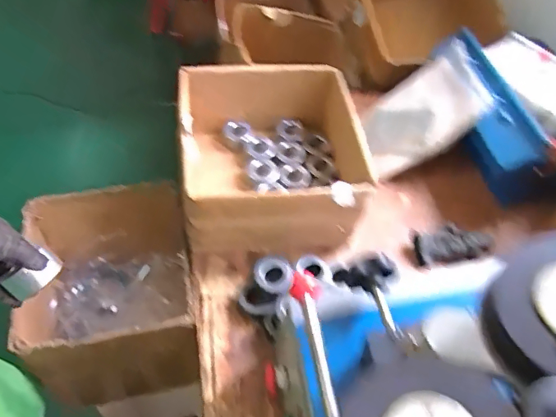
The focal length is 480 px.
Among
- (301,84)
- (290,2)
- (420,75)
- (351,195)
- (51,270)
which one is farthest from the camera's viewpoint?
(290,2)

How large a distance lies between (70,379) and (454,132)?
0.870 metres

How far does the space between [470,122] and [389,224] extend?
25.9cm

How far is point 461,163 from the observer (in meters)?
1.004

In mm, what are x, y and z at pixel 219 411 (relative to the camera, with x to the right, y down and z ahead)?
(-88, 308, 734)

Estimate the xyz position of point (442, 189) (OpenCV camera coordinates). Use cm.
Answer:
(35.3, -4.1, 104.0)

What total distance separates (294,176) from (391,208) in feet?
0.682

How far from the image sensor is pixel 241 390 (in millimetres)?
758

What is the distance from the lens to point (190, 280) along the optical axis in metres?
0.846

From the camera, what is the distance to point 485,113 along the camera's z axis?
93.6 cm

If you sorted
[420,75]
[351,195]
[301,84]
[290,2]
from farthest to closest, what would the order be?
[290,2] → [420,75] → [301,84] → [351,195]

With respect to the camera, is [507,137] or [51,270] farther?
[507,137]

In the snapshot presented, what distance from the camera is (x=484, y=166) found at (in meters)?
0.972

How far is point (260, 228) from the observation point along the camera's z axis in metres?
0.827

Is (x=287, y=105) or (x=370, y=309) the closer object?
(x=370, y=309)

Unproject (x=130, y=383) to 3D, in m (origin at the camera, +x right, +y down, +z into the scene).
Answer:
(-0.286, 0.339, 0.936)

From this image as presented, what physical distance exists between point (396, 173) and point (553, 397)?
728 millimetres

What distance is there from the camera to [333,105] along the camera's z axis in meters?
0.959

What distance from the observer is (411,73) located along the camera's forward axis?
1.114 metres

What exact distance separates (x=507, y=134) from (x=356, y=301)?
52.5cm

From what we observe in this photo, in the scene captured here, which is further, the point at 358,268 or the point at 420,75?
the point at 420,75

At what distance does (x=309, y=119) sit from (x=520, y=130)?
40.5 cm

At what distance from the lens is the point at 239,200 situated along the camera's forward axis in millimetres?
769
